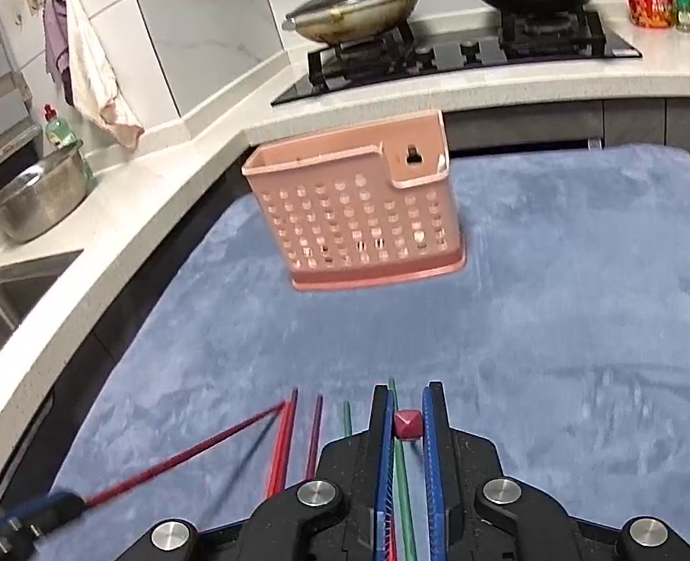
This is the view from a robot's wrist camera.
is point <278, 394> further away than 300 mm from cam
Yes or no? yes
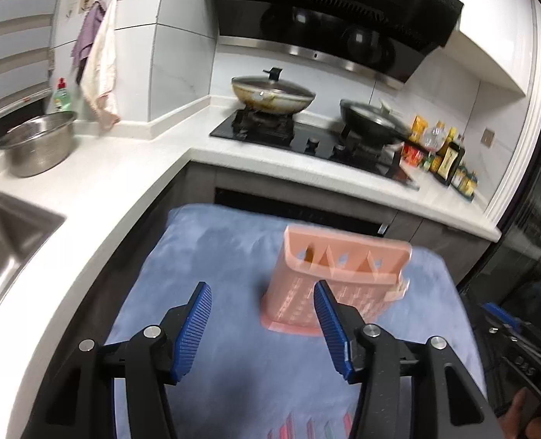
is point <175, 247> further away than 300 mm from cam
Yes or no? yes
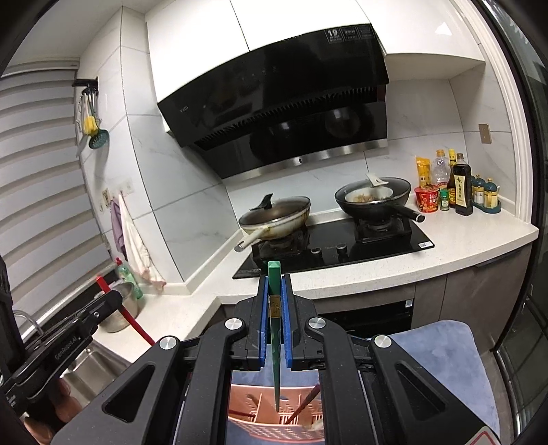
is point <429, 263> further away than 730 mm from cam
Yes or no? no
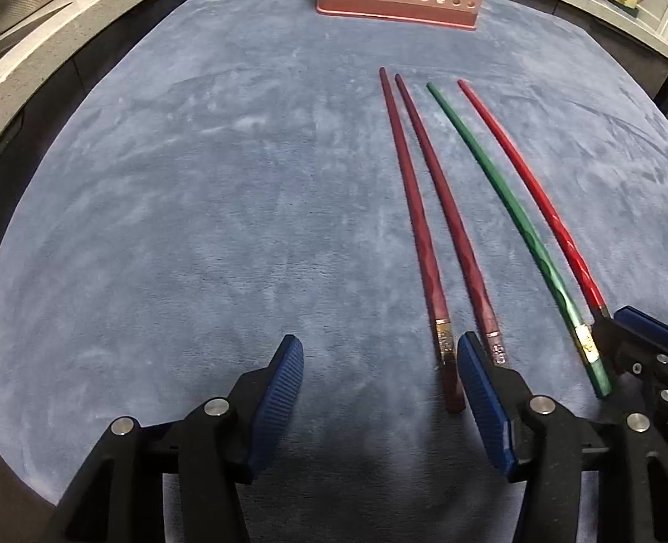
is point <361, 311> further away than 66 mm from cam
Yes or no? yes
